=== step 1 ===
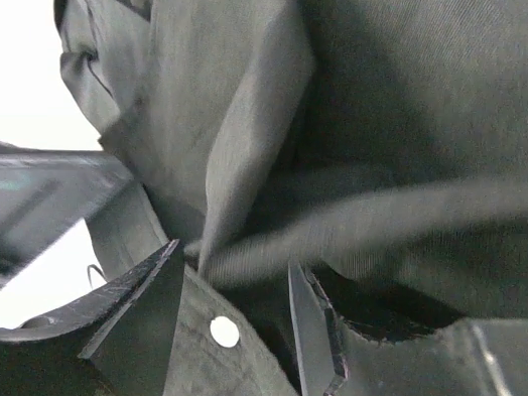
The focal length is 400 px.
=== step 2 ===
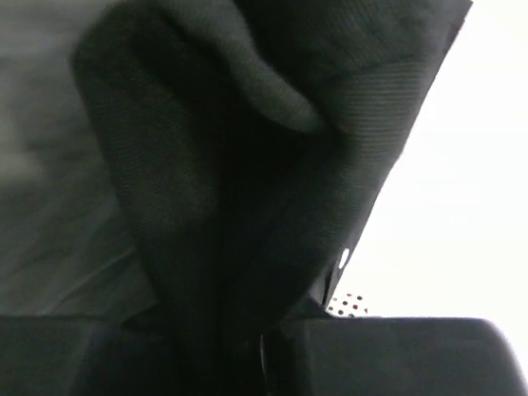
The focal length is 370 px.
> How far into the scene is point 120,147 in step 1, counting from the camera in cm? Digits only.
20.7
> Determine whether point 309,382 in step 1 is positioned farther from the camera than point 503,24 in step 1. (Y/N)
Y
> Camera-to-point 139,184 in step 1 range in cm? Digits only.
20.5
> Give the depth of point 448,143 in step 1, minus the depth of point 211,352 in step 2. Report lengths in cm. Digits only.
2.1
